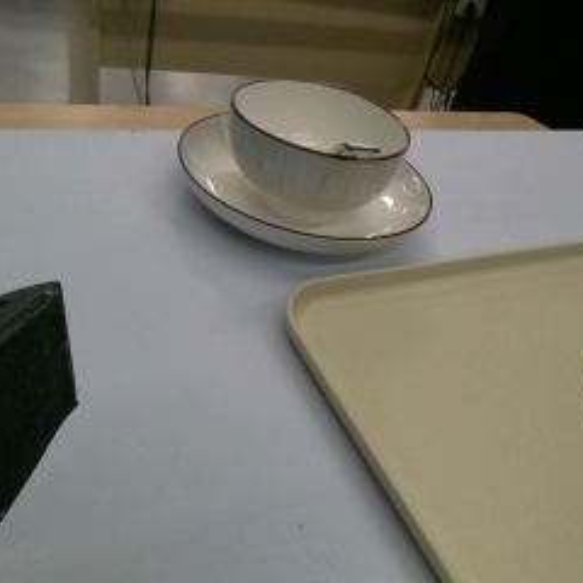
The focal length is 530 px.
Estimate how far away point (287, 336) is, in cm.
28.0
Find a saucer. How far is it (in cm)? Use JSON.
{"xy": [377, 214], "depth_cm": 36.4}
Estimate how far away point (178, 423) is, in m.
0.226
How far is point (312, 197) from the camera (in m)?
0.313
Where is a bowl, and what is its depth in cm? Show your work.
Location: (317, 163)
Opposite edges: (233, 133), (395, 174)
Span in pixels = sqrt((395 - 233)^2 + (174 - 133)^2) = 167 px
Real span ≈ 10.1 cm
Distance from the camera = focal length * real span / span in pixels = 530 * 10.1 / 167 = 32.1 cm
